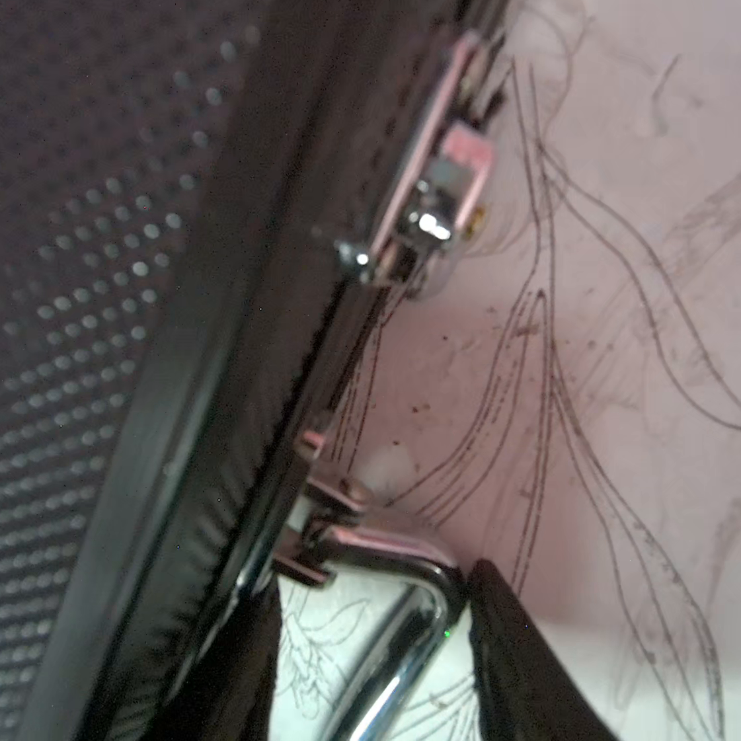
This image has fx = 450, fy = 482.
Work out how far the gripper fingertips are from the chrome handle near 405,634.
0.6 inches.
